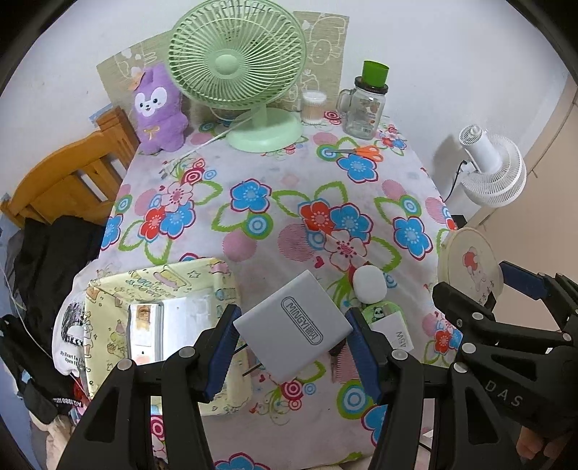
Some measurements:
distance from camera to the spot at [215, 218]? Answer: 13.9 inches
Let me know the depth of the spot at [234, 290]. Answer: 9.8 inches
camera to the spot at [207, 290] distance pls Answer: 10.5 inches
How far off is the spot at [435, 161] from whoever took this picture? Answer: 27.8 inches
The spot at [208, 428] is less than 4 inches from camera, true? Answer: No
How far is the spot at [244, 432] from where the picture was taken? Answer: 8.5 inches
